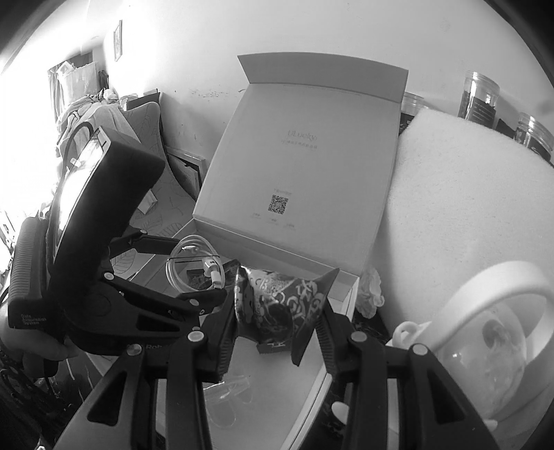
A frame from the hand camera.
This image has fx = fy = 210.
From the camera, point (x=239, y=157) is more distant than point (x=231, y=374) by 0.071 metres.
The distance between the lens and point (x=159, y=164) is 0.074 metres.
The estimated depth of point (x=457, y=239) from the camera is 0.130 metres.
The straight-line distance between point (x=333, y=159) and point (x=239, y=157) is 0.117 metres.
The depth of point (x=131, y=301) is 0.107 metres.
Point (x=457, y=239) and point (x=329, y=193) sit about 0.139 metres from each other.
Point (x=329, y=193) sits 0.219 metres from the camera.
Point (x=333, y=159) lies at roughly 0.220 metres from the camera.
